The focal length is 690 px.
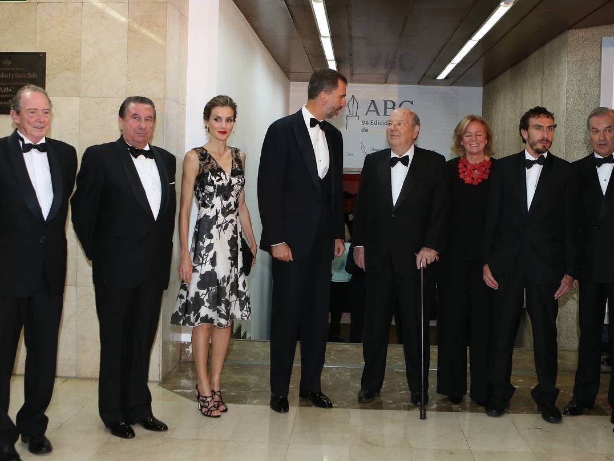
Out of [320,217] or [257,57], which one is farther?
[257,57]

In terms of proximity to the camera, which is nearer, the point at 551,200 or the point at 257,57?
the point at 551,200

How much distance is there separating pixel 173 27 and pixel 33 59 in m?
0.97

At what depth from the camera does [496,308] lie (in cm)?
411

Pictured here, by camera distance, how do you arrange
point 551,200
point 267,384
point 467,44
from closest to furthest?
point 551,200 → point 267,384 → point 467,44

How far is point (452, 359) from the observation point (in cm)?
434

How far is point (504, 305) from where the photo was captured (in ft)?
13.3

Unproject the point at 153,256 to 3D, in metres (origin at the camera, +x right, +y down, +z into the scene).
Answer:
(-0.81, 0.14, 3.70)

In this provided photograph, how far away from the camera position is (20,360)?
4987mm

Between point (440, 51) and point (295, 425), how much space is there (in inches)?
215

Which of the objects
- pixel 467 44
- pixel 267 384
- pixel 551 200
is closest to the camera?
pixel 551 200

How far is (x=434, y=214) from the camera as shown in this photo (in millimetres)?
4139

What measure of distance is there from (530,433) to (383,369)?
979mm

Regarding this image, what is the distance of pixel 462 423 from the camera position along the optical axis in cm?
399

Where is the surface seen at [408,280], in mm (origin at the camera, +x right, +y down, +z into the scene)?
(622, 308, 4188)

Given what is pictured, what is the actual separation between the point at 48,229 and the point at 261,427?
5.14 ft

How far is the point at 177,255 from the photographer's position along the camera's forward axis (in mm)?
5056

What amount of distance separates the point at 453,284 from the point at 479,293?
17 cm

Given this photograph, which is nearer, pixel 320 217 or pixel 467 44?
pixel 320 217

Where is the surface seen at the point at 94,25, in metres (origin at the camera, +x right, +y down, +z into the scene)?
(-1.45, -1.40, 4.79)

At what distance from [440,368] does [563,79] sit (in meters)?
3.46

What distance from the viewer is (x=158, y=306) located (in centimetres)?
385

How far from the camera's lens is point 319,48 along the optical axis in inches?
314
